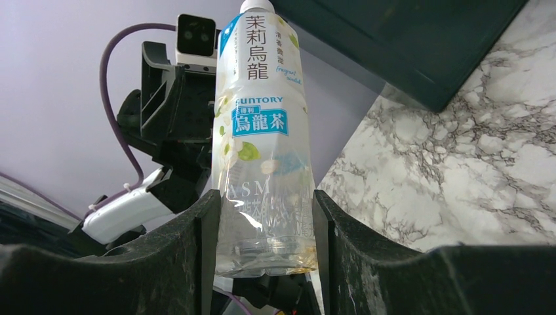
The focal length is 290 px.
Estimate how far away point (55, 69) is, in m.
0.659
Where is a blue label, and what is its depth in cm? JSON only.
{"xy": [256, 121], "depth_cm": 15.7}
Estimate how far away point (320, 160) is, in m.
0.797
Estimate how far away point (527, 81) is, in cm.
35.5
